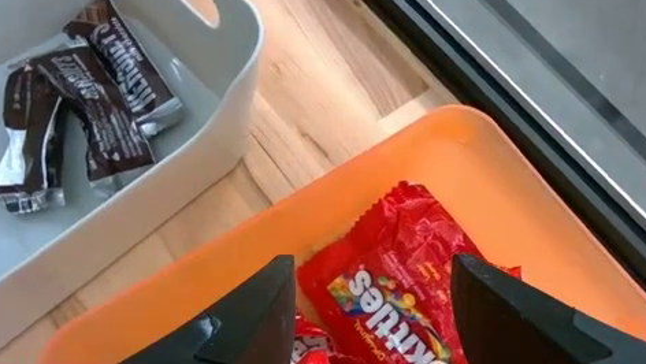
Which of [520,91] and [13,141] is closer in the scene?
[13,141]

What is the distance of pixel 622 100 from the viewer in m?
1.437

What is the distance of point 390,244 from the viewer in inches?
7.53

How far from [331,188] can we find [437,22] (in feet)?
0.505

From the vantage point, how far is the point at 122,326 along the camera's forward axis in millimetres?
149

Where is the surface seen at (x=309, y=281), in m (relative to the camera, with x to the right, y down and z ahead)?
(-0.006, 0.045, 0.201)

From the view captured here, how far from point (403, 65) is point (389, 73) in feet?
0.037

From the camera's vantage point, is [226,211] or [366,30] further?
[366,30]

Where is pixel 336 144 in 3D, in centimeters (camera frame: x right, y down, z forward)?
(0.7, -2.0, 24.4)

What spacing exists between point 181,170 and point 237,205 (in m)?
0.046

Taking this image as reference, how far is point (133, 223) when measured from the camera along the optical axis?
0.188 meters

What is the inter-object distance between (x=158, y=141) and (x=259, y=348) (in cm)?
18.1

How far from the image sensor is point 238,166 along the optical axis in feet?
0.763

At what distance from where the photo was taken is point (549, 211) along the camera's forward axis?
0.177m

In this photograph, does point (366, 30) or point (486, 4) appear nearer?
point (366, 30)

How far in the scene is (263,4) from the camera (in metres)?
0.280

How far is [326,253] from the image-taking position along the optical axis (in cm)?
20.3

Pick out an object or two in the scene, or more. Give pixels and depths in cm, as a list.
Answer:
- grey tray [201,55]: 22.5 cm
- orange tray [550,205]: 17.5 cm
